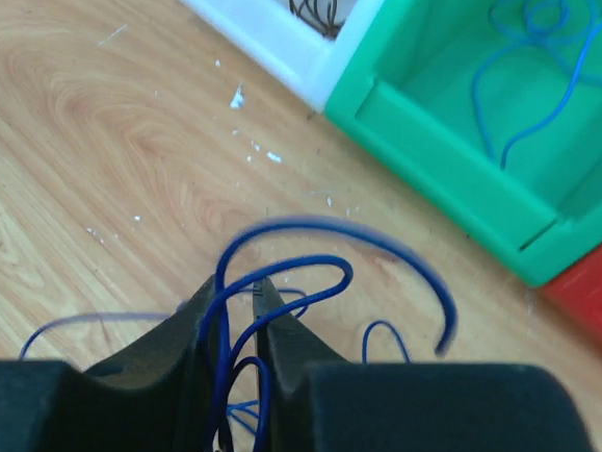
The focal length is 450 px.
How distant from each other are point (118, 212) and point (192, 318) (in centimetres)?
14.9

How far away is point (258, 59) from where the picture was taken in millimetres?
225

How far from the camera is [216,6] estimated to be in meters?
0.228

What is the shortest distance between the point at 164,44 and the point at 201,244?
13.0cm

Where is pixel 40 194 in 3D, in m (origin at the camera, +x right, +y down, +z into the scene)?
(-0.143, -0.017, 0.231)

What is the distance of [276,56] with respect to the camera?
0.717ft

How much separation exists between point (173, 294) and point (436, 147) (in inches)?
5.44

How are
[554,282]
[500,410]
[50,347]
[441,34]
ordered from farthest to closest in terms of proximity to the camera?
[441,34] → [50,347] → [554,282] → [500,410]

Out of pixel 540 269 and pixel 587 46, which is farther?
pixel 587 46

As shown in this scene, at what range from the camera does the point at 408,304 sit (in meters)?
0.215

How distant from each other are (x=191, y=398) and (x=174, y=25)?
0.252 metres

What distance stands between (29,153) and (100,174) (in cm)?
4.6

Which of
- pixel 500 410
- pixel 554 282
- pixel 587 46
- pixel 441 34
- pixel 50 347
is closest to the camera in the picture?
pixel 500 410

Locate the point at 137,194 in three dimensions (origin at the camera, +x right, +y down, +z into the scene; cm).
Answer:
(-8.8, -1.7, 23.2)

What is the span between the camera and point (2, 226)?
0.225m

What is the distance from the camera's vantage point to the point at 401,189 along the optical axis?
234 mm

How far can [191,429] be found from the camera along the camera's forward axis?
0.078m

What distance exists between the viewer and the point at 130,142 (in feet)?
0.794

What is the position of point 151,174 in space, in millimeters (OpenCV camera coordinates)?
(-81, -28, 236)

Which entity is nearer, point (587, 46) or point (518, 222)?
point (518, 222)

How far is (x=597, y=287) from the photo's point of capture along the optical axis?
0.176m

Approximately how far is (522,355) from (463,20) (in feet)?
0.564

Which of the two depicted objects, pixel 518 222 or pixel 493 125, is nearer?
pixel 518 222
